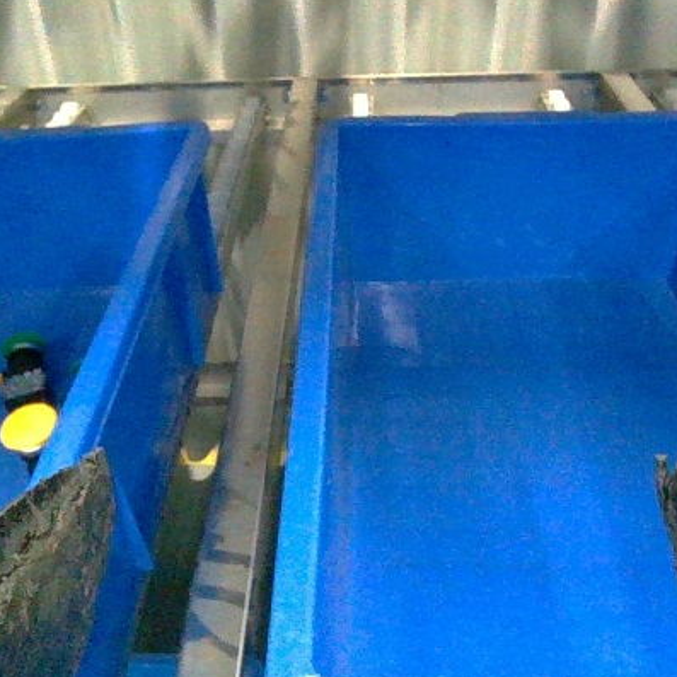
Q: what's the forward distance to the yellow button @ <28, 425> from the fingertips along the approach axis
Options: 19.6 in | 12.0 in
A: 12.0 in
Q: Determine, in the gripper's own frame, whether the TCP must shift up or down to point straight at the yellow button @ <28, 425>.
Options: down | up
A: down
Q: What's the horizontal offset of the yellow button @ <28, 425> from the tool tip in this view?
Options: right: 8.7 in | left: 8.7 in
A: left: 8.7 in
